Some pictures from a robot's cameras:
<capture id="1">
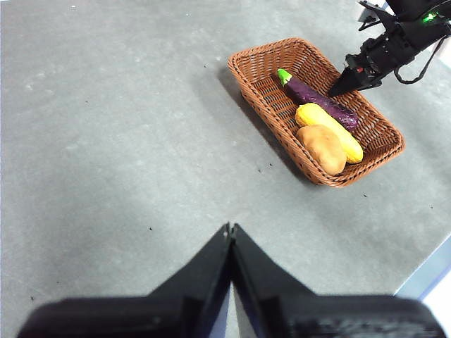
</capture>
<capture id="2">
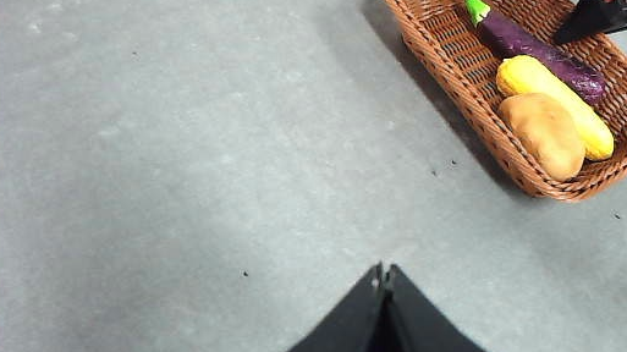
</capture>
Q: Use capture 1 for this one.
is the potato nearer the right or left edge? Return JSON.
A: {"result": "right"}
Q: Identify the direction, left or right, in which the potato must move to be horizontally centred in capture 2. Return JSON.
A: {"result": "left"}
